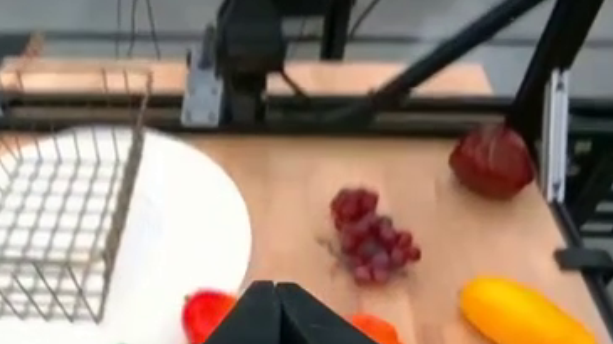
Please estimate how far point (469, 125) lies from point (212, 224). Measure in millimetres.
about 370 millimetres
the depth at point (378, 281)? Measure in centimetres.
about 55.7 centimetres
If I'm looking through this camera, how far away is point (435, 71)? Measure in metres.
about 0.689 metres
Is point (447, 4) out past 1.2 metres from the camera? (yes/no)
yes
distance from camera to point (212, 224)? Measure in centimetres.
about 60.5 centimetres
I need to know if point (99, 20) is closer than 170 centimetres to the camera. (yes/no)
no
